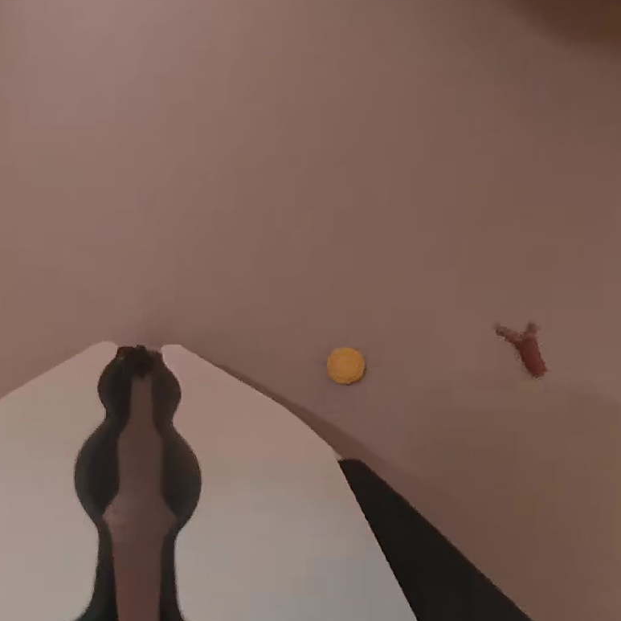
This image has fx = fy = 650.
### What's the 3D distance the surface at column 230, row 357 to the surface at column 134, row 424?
1.1 inches

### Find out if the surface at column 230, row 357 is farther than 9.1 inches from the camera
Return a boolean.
false

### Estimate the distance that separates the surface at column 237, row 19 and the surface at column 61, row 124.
1.6 inches

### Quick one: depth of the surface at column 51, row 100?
5.4 inches

